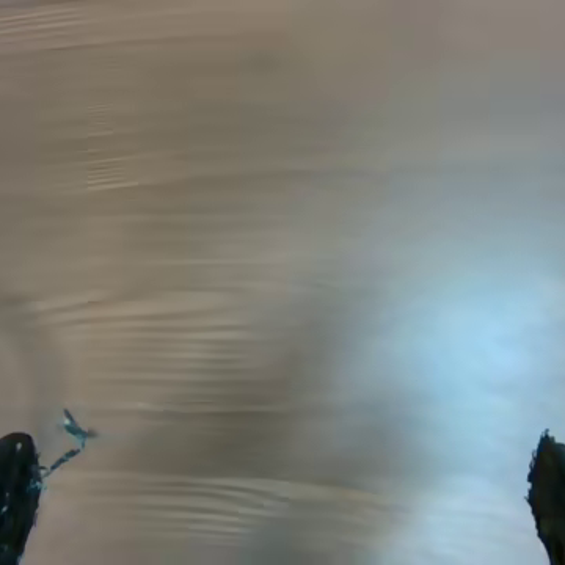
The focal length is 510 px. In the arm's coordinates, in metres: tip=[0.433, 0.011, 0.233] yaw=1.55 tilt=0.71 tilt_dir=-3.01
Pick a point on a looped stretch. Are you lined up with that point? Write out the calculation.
Looped stretch: at (0, 306)
Where the gripper would land if it went straight down: (338, 424)
Offset right in the image: about -0.251 m
Offset up in the image: about 0.082 m
Image right, in the arm's axes = (cos(yaw), sin(yaw)) = (cos(1.55), sin(1.55)) = (0.021, 1.000)
Image up, in the arm's axes = (-sin(yaw), cos(yaw)) = (-1.000, 0.021)
Move = offset right * image right + offset up * image up = -0.251 * (0.021, 1.000) + 0.082 * (-1.000, 0.021) = (-0.087, -0.249) m
New position = tip + move = (0.433, 0.011) + (-0.087, -0.249) = (0.346, -0.238) m
Length of the move = sqrt((-0.087)^2 + (-0.249)^2) = 0.264 m
Lined up (within 0.02 m)? 0.264 >= 0.02, so no
